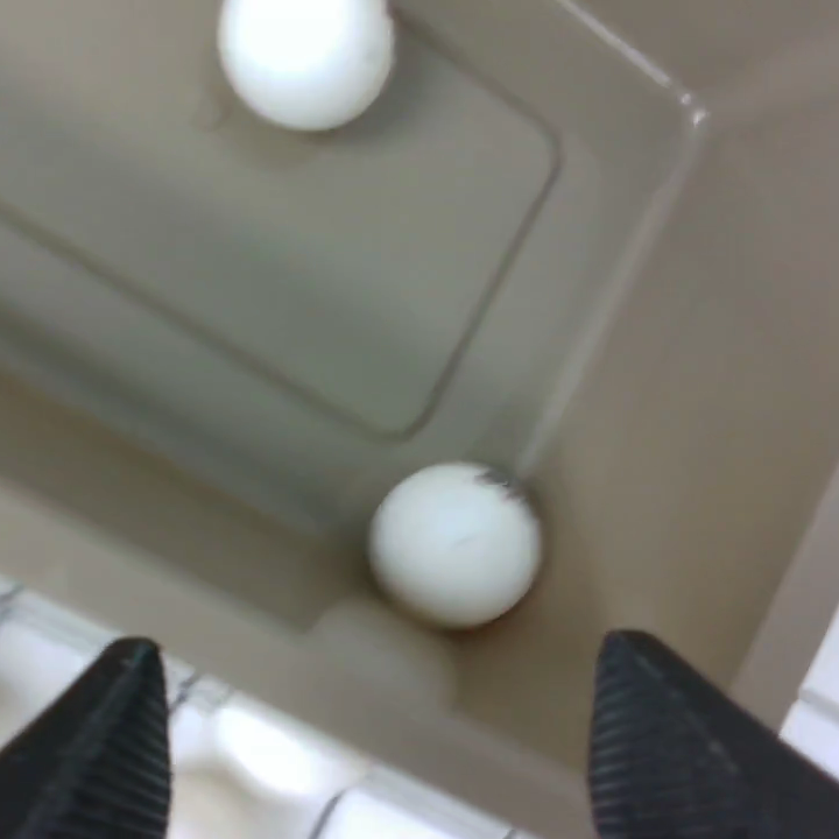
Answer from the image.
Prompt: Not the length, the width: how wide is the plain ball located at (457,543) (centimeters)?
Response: 4.0 centimeters

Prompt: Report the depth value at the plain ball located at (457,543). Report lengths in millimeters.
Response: 242 millimeters

